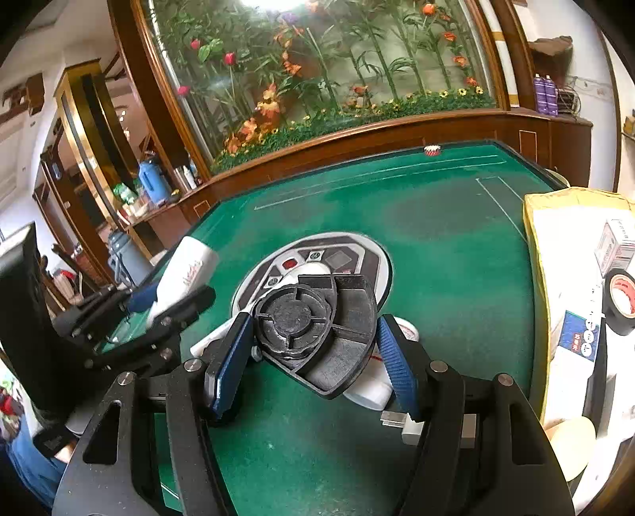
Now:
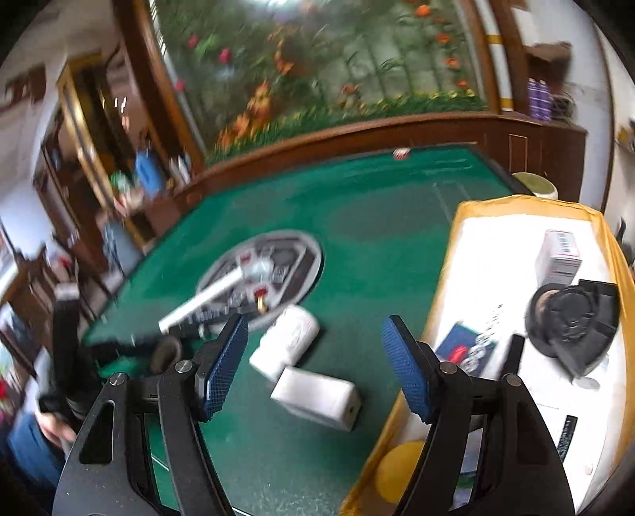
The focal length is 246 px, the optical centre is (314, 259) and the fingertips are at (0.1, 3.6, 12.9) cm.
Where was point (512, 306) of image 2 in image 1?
[599, 291]
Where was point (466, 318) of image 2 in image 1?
[571, 305]
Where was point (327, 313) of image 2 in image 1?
[417, 315]
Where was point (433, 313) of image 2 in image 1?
[543, 303]
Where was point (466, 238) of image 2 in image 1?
[543, 229]
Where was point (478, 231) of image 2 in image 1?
[550, 222]
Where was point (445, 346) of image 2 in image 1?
[566, 333]
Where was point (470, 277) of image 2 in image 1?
[560, 266]
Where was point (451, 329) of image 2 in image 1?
[564, 316]
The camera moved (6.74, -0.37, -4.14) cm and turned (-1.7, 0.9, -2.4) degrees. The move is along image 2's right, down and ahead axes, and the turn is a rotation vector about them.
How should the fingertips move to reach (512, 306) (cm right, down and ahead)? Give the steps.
Match in image 1: (599, 291)
Lens distortion: too large to triangulate
Estimated depth ≈ 12.3 cm
Right of the camera ≈ 13.3 cm
Down from the camera ≈ 3.2 cm
From the fingertips = (right, down, depth) - fingertips = (13.3, 3.2, 12.3) - (0.1, 3.6, 12.9) = (13.2, -0.4, -0.6) cm
Is that point where the fingertips would close? no
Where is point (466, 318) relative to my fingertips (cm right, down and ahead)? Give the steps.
Match in image 1: (571, 305)
Lens distortion: too large to triangulate
Estimated depth ≈ 13.3 cm
Right of the camera ≈ 9.8 cm
Down from the camera ≈ 3.8 cm
From the fingertips = (right, down, depth) - fingertips = (9.8, 3.8, 13.3) - (0.1, 3.6, 12.9) = (9.7, 0.2, 0.4) cm
Is that point where the fingertips would close? no
